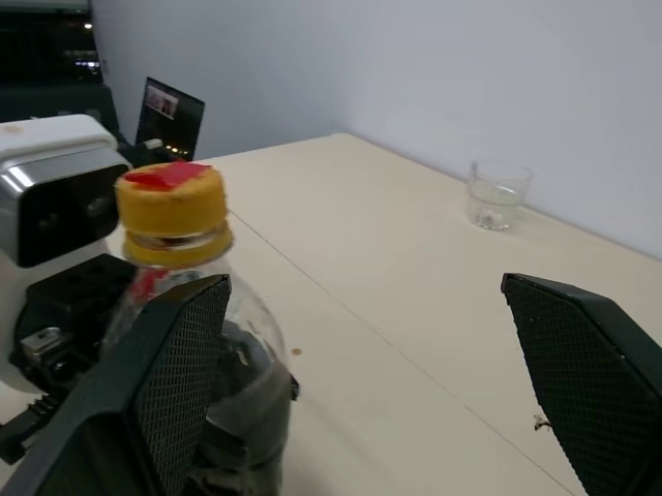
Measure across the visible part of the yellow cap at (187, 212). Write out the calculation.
Actual span ~ 2.7 cm
Edges: (122, 222), (225, 207)
Span in pixels = sqrt((225 - 122)**2 + (222 - 207)**2) = 104 px
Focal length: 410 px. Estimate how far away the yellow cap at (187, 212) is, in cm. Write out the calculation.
Distance from the camera = focal length * actual span / span in pixels = 410 * 2.7 / 104 = 10.6 cm
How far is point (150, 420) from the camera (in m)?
0.060
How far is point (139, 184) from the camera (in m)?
0.105
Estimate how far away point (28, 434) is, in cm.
15.7
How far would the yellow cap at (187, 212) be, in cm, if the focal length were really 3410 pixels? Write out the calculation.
Distance from the camera = focal length * actual span / span in pixels = 3410 * 2.7 / 104 = 88.5 cm
